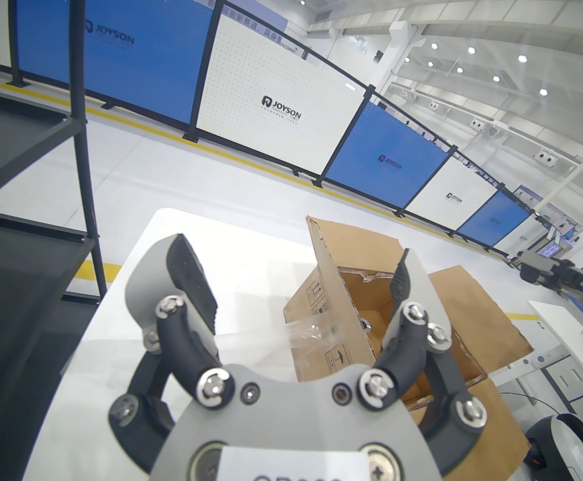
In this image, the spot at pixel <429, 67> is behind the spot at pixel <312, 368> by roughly 496 centimetres.
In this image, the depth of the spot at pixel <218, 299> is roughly 44 centimetres.
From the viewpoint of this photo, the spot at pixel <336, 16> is 509 centimetres away.
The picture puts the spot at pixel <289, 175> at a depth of 257 centimetres.
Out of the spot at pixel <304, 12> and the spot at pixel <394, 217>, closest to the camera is the spot at pixel <394, 217>.
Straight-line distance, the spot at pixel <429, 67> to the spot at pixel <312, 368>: 767 centimetres.
